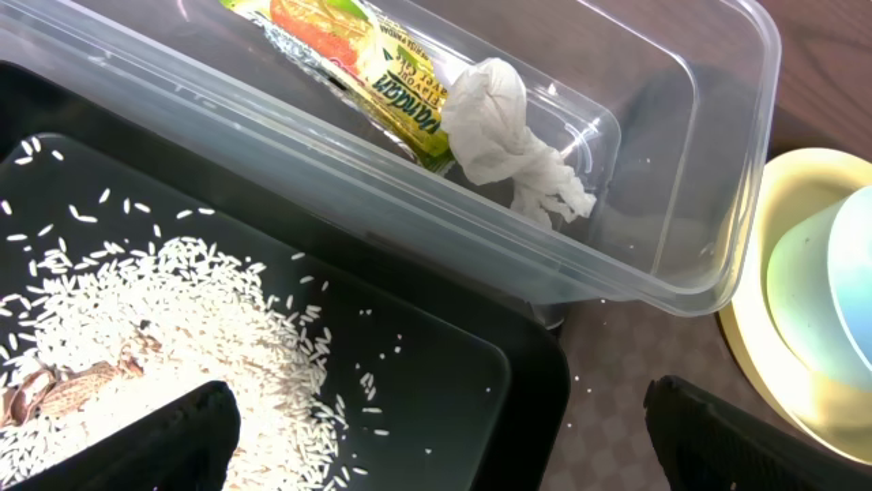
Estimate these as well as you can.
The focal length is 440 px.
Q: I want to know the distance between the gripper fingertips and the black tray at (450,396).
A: 0.122 m
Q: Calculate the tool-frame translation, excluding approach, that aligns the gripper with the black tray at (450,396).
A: right 0.006 m and down 0.085 m
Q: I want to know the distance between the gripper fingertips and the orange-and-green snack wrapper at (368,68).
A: 0.188 m
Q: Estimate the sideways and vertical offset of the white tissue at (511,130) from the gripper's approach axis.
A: right 0.033 m and up 0.032 m
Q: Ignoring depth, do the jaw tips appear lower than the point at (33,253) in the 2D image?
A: yes
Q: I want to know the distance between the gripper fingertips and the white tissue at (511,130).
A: 0.137 m
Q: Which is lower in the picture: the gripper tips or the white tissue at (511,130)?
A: the gripper tips
